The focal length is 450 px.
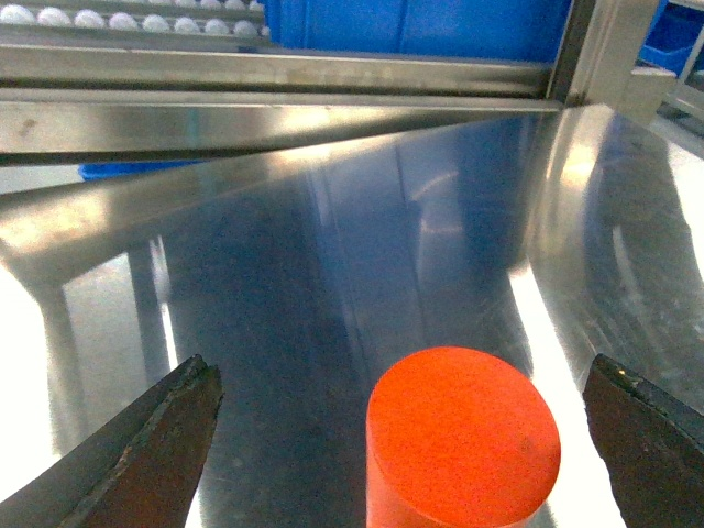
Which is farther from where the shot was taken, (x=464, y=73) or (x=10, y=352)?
(x=464, y=73)

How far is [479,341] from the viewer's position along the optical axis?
237mm

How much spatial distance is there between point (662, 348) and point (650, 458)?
0.631 feet

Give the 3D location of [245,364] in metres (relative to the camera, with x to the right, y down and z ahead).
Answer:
(-0.058, 0.046, 0.224)

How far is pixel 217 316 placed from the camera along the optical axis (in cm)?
25.0

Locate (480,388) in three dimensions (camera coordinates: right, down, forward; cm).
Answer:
(2.9, 2.8, 10.6)

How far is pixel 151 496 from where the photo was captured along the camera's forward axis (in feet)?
0.242

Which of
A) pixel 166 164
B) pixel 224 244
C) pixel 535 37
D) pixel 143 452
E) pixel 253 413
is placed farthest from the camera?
pixel 535 37

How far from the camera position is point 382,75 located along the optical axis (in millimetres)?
440

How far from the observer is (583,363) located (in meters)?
0.228

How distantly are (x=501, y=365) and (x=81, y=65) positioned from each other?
0.413 m

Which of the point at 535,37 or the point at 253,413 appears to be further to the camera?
the point at 535,37

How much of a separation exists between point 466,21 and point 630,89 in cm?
20.4

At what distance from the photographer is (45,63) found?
35.3 centimetres

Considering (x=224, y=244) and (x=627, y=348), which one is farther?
(x=224, y=244)

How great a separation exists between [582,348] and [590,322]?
0.070 ft

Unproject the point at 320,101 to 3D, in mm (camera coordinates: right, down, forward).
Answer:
(-37, -159, 408)

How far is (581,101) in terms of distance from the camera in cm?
47.9

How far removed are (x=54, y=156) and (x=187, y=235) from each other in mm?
162

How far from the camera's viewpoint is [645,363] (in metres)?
0.228

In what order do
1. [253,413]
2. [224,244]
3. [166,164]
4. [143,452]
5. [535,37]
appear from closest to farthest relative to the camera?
[143,452] → [253,413] → [224,244] → [166,164] → [535,37]

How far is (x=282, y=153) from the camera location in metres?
0.385

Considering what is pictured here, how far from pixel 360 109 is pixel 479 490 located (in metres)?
0.383
